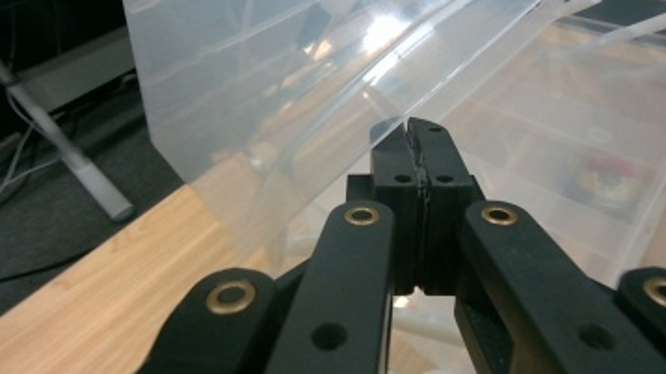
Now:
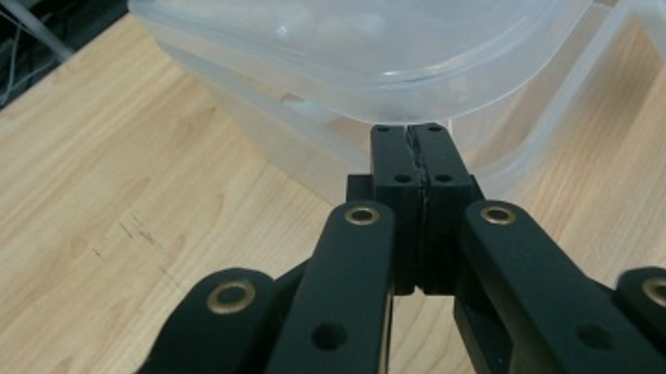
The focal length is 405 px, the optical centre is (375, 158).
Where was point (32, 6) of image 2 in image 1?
[52, 110]
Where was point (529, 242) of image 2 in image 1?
on the gripper
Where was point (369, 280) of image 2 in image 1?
on the gripper
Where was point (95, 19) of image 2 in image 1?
[106, 121]
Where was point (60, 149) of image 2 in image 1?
[116, 331]
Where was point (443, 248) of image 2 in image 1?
on the gripper
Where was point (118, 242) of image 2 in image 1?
out of view
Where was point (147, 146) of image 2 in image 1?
hidden
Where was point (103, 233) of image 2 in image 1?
out of view
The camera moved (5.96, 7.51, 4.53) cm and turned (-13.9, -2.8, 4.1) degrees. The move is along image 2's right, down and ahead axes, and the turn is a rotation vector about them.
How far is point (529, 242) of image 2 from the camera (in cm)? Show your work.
In image 1: it moves with the camera, so can't triangulate
Depth by eye ≈ 6.8 cm
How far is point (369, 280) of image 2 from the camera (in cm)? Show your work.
In image 1: it moves with the camera, so can't triangulate
Depth by eye ≈ 6.1 cm
